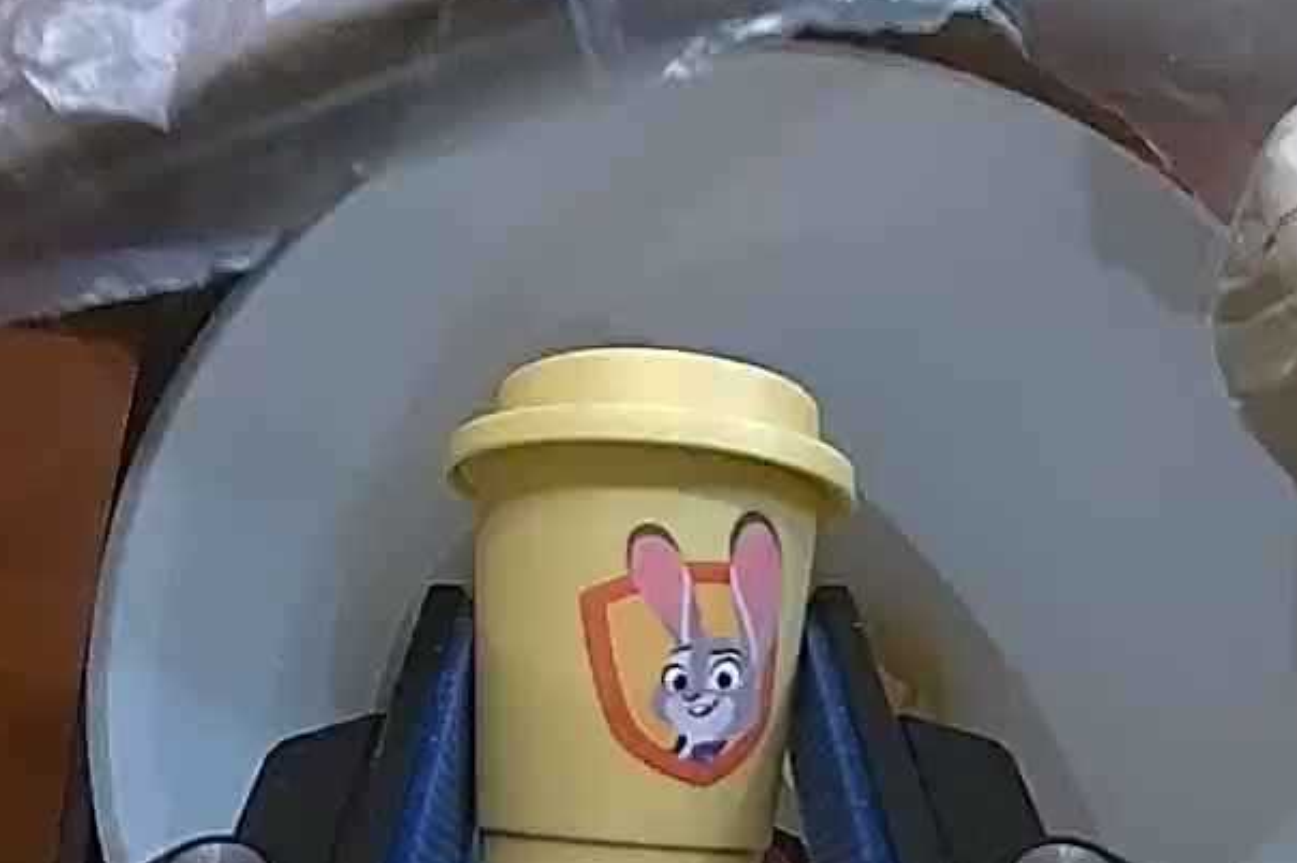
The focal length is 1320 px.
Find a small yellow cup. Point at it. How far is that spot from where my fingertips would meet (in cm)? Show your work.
Where the fingertips would meet: at (629, 660), depth ≈ 13.1 cm
Small yellow cup: at (649, 494), depth ≈ 10.5 cm
Ahead = object depth - fingertip depth = 10.5 - 13.1 = -2.6 cm
Right of the fingertips ≈ 0.2 cm
Down from the fingertips ≈ -2.1 cm
Total distance = sqrt(ahead^2 + right^2 + down^2) = sqrt((-2.6)^2 + 0.2^2 + (-2.1)^2) = 3.3 cm
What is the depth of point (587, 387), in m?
0.108
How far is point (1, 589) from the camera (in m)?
0.862
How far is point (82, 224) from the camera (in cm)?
9.5
